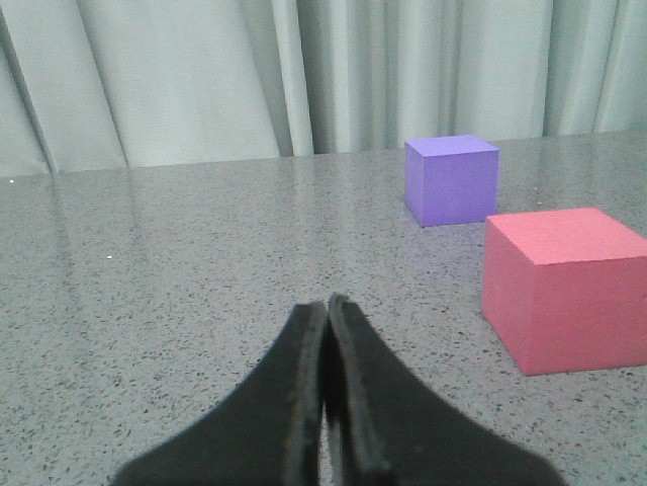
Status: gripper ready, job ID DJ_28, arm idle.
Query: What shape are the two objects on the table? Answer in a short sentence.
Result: They are cubes.
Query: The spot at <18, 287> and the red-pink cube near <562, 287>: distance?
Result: Roughly 34.6 cm.
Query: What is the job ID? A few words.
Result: Job ID DJ_28
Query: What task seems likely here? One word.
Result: Stacking
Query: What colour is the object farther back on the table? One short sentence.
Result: It is purple.
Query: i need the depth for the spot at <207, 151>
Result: Roughly 64.7 cm.
